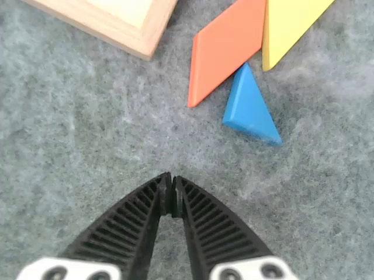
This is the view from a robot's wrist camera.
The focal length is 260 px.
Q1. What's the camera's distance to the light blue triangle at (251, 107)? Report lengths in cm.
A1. Roughly 13.3 centimetres.

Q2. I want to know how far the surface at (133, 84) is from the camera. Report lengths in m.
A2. About 0.127 metres from the camera.

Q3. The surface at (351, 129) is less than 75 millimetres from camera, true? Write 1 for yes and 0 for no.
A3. 0

